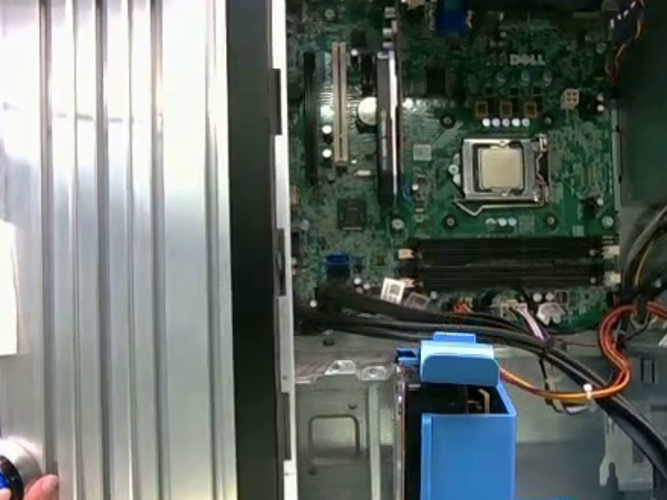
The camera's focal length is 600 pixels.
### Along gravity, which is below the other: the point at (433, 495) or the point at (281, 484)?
The point at (281, 484)

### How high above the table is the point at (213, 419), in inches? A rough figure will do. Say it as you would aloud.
Zero inches

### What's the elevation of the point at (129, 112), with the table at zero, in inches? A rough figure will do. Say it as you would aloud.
Zero inches

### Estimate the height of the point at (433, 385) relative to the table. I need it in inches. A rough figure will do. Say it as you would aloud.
Thirteen inches

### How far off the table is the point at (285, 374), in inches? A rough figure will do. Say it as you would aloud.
Six inches

